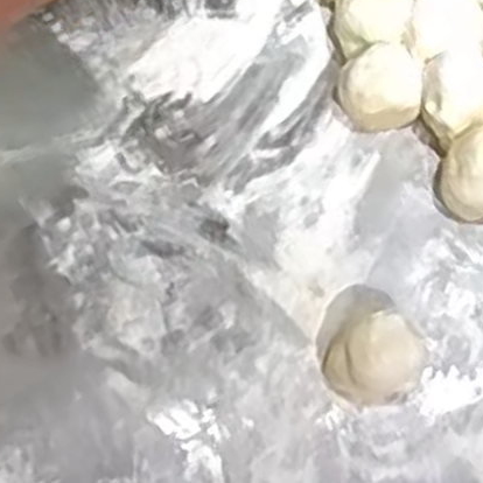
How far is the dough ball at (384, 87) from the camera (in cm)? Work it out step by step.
Endpoints: (378, 42), (378, 132)
Physical size ~ 6.1 cm
Apparent size = 132 - 42 = 90 px
Focal length ~ 930 px
Distance = focal length * physical size / apparent size = 930 * 6.1 / 90 = 63.0 cm
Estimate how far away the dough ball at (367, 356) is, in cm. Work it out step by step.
Endpoints: (323, 356), (425, 356)
Physical size ~ 6.4 cm
Apparent size = 425 - 323 = 102 px
Distance = focal length * physical size / apparent size = 930 * 6.4 / 102 = 58.4 cm
